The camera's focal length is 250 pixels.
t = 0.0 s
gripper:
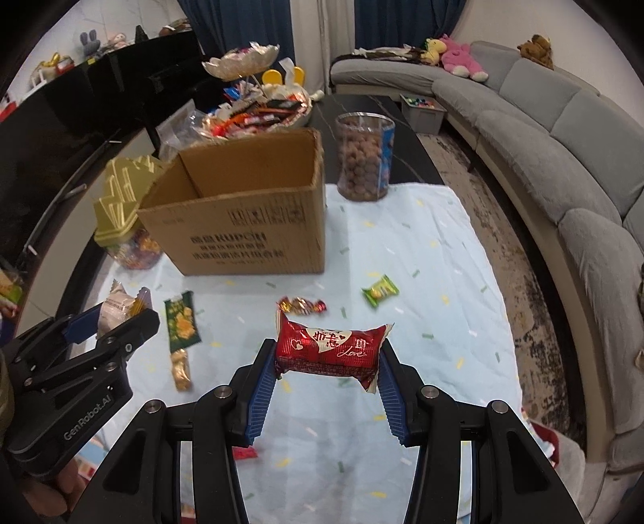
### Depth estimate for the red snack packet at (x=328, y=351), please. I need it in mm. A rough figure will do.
approximately 103 mm

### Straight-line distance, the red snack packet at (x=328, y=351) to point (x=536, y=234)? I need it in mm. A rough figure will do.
approximately 991 mm

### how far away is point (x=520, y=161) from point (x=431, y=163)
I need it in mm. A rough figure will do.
approximately 513 mm

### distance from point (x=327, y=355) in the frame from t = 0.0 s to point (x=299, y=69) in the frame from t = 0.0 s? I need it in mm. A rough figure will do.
approximately 1361 mm

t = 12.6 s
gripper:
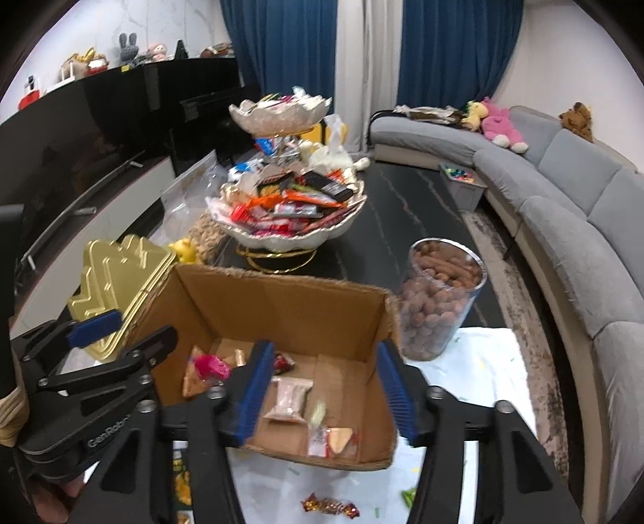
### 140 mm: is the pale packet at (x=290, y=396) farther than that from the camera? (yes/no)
yes

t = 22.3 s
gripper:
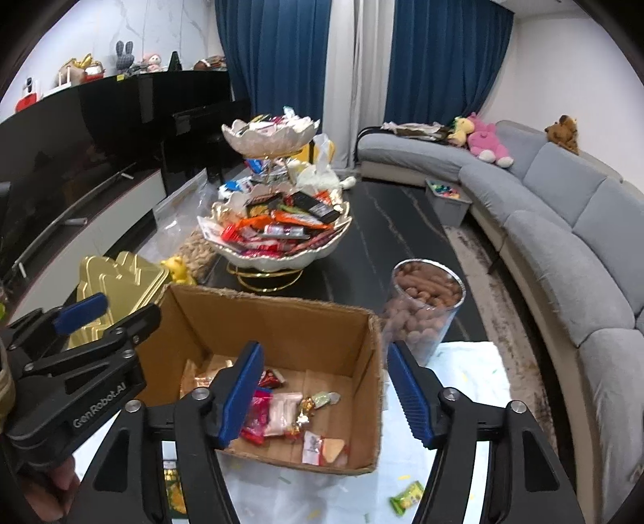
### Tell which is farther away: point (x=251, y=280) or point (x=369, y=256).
point (x=369, y=256)

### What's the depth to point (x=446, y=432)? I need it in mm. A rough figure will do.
approximately 60 mm

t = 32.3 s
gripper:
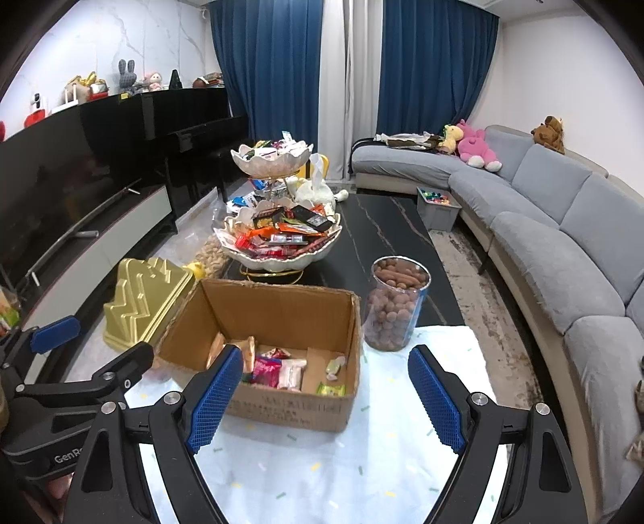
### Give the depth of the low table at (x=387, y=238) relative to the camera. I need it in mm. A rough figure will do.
approximately 729 mm

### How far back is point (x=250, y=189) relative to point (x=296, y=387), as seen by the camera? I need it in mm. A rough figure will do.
approximately 1892 mm

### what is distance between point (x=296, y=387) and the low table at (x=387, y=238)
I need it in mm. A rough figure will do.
approximately 531 mm

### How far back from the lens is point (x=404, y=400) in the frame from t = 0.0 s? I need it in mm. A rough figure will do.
approximately 70 mm

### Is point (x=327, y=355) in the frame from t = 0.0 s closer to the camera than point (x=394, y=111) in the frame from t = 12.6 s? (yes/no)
yes

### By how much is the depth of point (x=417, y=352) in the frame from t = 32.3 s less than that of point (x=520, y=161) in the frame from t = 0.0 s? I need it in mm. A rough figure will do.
524 mm

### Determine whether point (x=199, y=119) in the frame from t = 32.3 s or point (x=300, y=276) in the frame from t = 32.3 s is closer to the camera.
point (x=300, y=276) in the frame from t = 32.3 s

